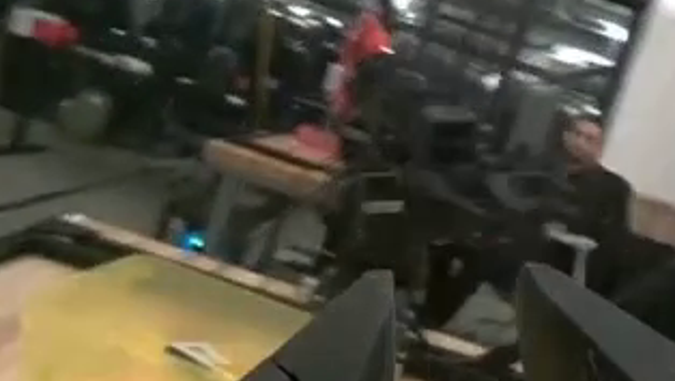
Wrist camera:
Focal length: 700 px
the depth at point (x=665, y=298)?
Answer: Looks like 0.740 metres.
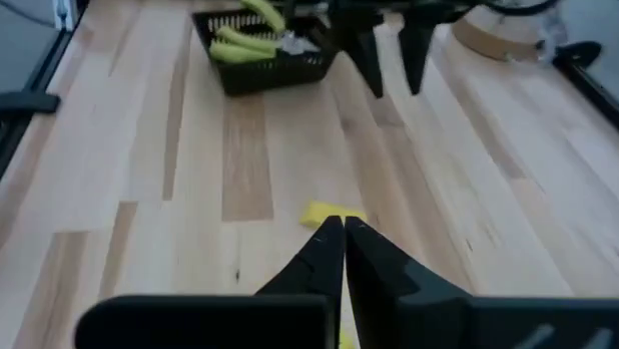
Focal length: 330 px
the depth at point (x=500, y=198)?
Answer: Looks like 0.349 metres.
